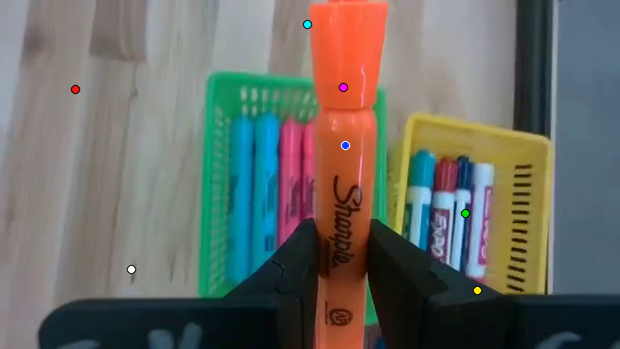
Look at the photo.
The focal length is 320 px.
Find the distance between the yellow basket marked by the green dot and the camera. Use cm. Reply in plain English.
That's 25.1 centimeters.
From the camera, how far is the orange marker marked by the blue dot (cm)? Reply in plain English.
8.1 centimeters or so.
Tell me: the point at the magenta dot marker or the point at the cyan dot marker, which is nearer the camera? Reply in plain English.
The point at the magenta dot marker is closer.
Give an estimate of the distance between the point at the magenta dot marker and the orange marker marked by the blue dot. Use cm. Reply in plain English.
1.5 centimeters or so.
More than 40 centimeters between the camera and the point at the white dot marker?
No.
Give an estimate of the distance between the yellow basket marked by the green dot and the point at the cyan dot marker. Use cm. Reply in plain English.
Around 20.0 centimeters.
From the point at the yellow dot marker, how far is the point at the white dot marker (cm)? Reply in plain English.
It comes to 23.7 centimeters.
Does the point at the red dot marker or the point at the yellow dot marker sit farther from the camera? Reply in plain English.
I think the point at the red dot marker.
